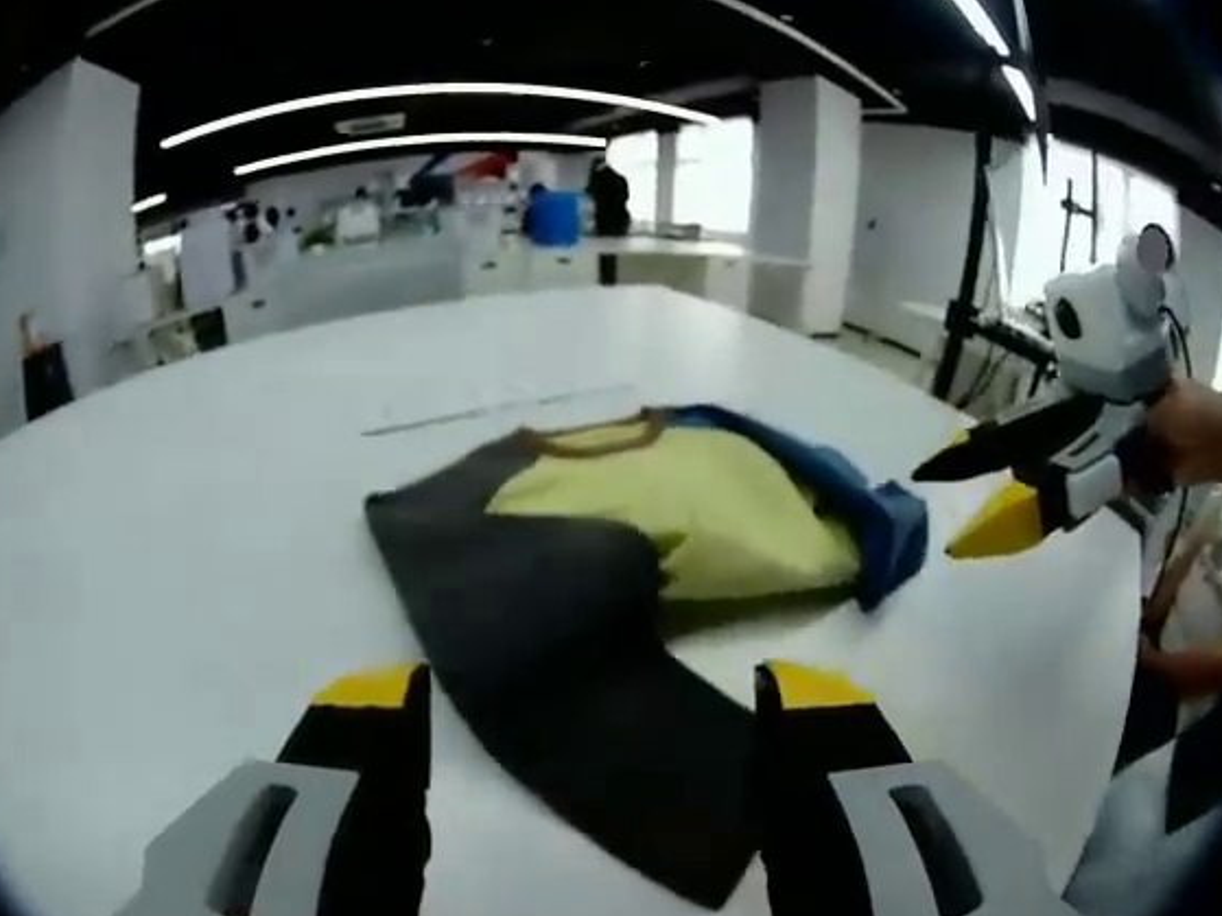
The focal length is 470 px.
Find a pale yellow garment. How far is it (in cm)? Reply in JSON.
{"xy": [733, 527], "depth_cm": 23.1}
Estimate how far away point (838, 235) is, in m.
3.350
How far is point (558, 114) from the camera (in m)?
4.642
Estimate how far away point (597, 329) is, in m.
0.719
